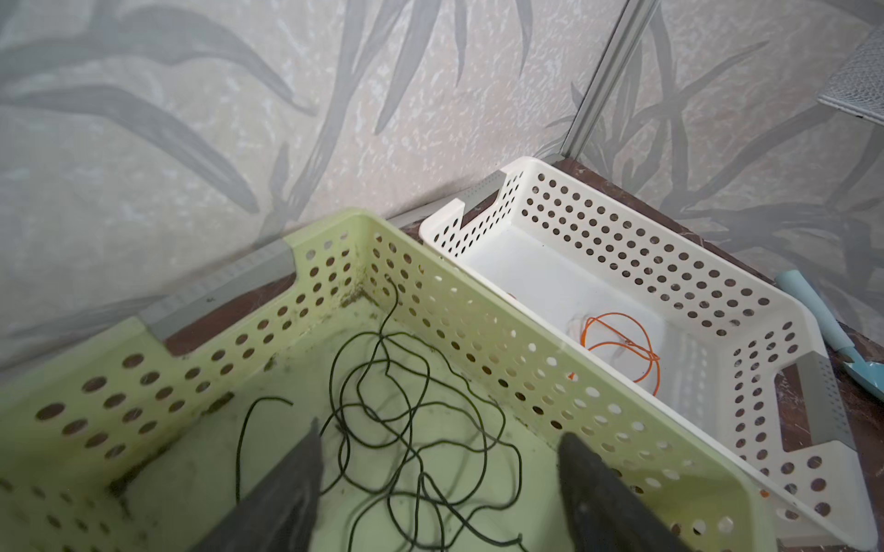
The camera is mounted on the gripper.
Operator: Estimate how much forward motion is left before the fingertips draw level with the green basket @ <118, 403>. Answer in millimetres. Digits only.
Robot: 47
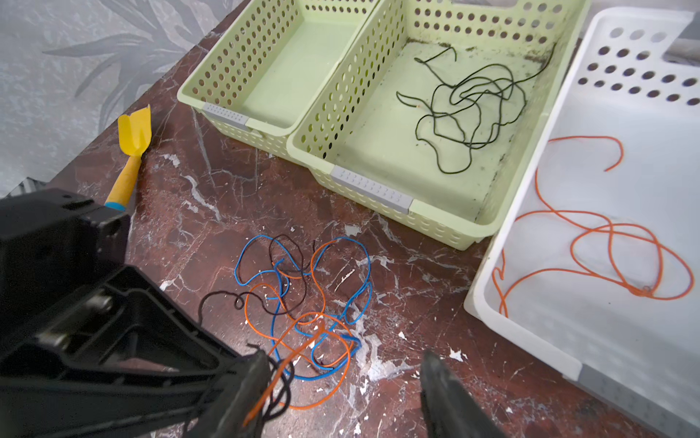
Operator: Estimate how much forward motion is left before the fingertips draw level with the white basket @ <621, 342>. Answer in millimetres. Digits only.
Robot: 79
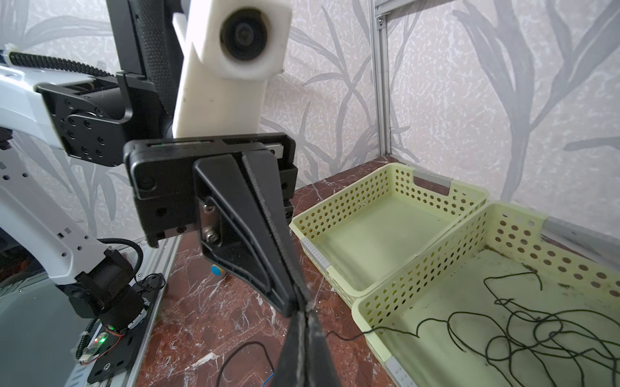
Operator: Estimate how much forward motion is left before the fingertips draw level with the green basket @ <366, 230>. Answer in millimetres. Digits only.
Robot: 330
